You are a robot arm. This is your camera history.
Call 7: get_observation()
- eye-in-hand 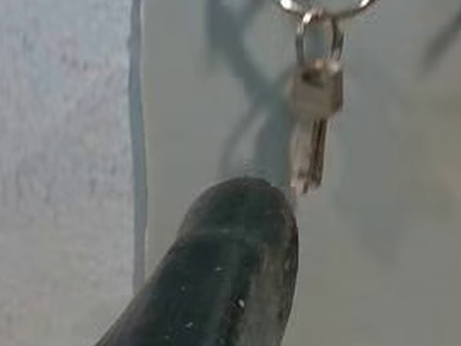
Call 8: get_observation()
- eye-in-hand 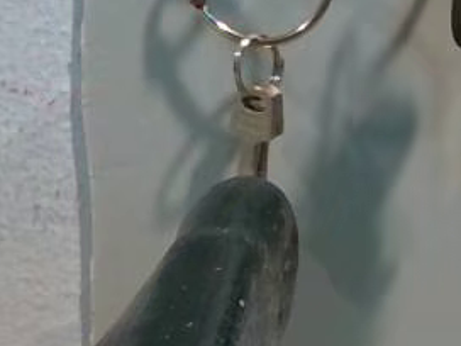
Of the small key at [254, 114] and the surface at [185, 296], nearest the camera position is the surface at [185, 296].
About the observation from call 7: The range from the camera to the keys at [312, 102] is twenty centimetres.
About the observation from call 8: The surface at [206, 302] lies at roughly seven centimetres from the camera.
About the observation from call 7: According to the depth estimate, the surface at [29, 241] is twenty-two centimetres from the camera.
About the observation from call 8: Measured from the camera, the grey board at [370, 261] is twenty-three centimetres away.
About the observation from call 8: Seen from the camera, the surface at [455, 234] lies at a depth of twenty-three centimetres.
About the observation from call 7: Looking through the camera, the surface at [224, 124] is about twenty centimetres away.
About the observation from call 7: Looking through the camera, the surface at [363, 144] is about twenty-one centimetres away.
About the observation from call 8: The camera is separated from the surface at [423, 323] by twenty-four centimetres.
